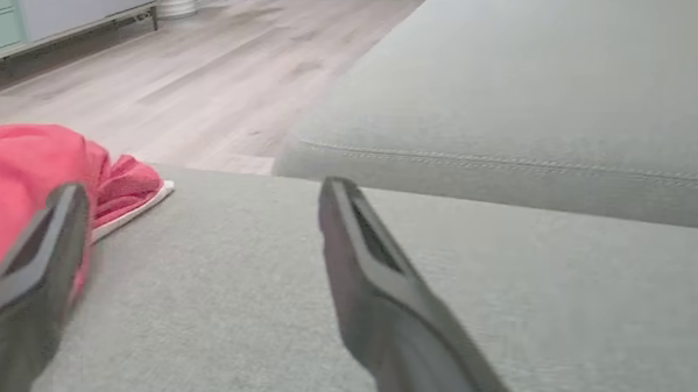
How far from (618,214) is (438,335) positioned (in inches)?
21.03

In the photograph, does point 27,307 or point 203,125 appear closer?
point 27,307

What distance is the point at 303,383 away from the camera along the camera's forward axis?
27.0 cm

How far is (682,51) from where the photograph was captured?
0.788 meters

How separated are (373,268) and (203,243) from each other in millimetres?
309

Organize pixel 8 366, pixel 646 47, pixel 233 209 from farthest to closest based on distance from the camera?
pixel 646 47 → pixel 233 209 → pixel 8 366

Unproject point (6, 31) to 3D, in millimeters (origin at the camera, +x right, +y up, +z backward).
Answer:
(-1427, 695, -2129)

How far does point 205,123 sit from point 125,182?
1.288m

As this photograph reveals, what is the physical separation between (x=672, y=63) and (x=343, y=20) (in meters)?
2.328

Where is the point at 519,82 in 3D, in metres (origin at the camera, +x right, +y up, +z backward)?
(0.183, 0.129, -0.698)

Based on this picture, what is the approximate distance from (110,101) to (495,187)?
1676mm

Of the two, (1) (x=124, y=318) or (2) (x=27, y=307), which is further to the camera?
(1) (x=124, y=318)

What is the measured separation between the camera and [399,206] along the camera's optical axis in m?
0.442

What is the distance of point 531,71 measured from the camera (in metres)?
0.719

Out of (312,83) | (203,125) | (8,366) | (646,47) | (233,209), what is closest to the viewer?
(8,366)

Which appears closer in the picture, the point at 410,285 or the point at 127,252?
the point at 410,285

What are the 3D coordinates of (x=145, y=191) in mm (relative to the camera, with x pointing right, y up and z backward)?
(-160, 3, -436)

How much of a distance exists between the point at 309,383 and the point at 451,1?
1071 millimetres

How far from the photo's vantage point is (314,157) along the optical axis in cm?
65.3

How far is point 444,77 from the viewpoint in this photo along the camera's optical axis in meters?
0.726

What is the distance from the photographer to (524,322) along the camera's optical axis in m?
0.311

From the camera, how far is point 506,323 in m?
0.308

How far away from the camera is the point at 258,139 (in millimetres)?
1551
